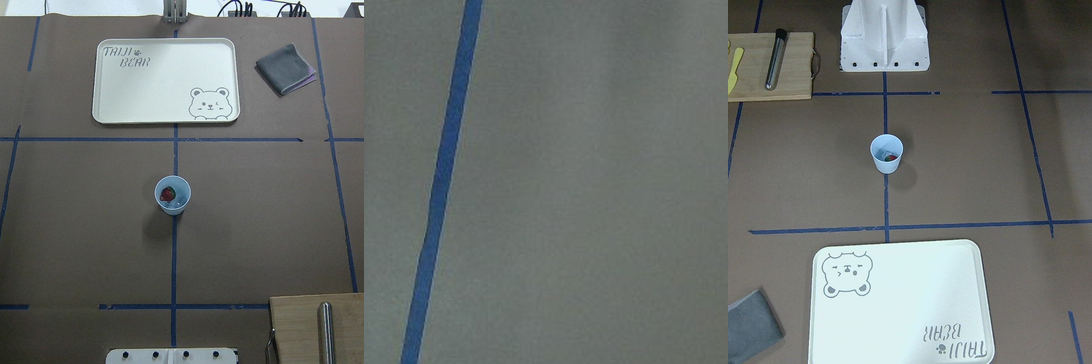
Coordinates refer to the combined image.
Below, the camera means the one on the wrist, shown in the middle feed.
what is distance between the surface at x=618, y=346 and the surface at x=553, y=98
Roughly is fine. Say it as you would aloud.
sixteen centimetres
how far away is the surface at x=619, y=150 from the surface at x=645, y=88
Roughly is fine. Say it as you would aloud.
four centimetres
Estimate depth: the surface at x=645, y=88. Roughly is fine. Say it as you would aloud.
thirty-eight centimetres
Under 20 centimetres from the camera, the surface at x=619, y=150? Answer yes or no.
no
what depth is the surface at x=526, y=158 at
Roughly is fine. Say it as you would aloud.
thirty-seven centimetres
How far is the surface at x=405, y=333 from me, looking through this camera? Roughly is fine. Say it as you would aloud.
thirty-seven centimetres
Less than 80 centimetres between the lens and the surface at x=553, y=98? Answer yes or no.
yes
